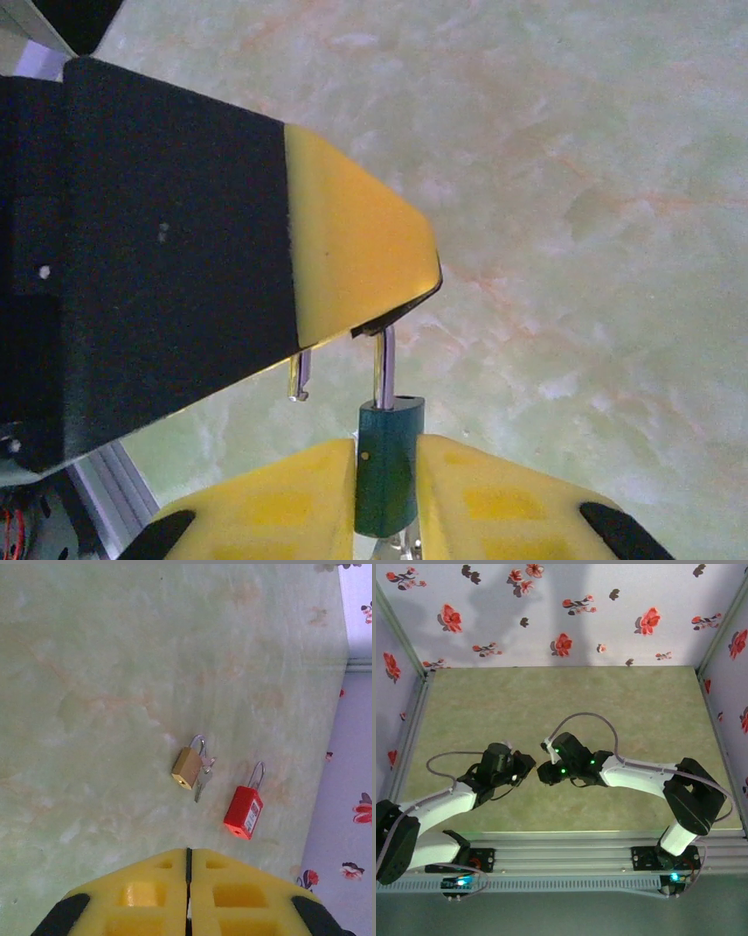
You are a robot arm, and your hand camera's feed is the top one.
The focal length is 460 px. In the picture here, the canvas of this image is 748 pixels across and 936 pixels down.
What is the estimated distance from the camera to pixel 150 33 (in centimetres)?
34.0

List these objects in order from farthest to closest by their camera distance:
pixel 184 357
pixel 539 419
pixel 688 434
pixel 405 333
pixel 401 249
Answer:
pixel 405 333, pixel 539 419, pixel 688 434, pixel 401 249, pixel 184 357

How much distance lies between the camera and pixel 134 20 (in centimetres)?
35.6

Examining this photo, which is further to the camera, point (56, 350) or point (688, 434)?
point (688, 434)

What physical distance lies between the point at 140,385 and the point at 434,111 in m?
0.184

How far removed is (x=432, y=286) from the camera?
0.302 feet

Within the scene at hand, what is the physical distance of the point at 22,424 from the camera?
66 mm

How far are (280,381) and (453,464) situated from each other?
0.159 m

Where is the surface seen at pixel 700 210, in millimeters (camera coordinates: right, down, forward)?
(110, -24, 153)

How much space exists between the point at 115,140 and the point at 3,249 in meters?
0.023

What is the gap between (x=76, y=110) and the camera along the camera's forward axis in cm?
6.5

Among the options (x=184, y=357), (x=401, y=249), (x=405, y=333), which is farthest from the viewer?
(x=405, y=333)

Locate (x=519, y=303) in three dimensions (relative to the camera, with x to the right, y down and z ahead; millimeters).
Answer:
(55, 9, 176)

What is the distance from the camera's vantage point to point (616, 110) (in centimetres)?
17.1

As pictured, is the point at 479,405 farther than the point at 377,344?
Yes

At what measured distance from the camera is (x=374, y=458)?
0.088m

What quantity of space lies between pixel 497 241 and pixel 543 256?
0.019 metres

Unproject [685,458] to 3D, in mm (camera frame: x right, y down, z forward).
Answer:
(98, 56, 142)

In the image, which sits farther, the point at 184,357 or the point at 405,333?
the point at 405,333

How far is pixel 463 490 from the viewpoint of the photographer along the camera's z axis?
0.227 ft

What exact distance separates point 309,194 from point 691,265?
14.1 cm

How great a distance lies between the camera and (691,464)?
14.1 centimetres

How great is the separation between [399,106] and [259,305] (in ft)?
0.584
